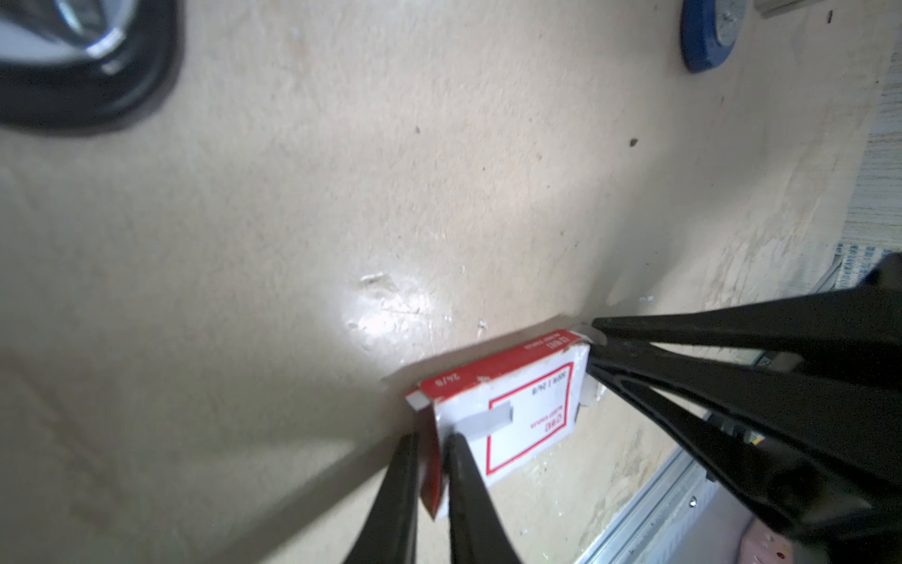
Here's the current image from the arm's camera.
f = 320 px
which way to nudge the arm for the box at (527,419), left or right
I'd say right.
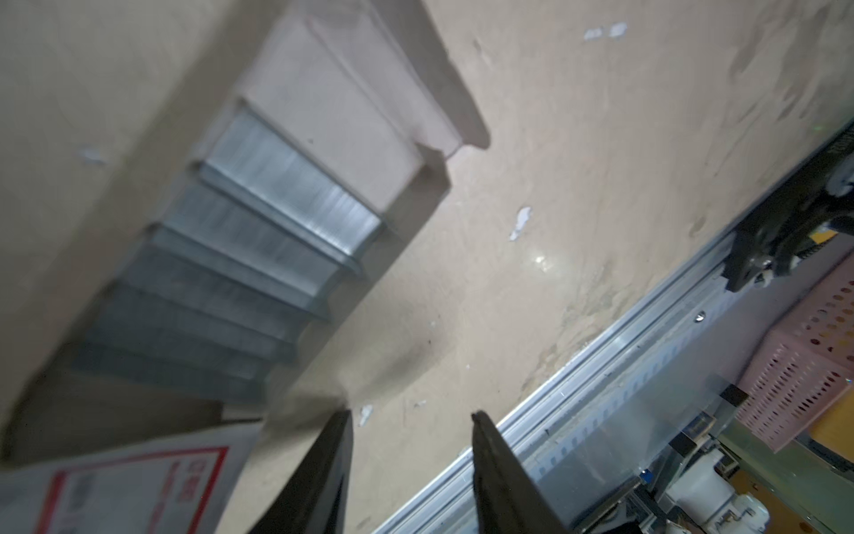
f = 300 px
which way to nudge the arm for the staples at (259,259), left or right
I'd say left.
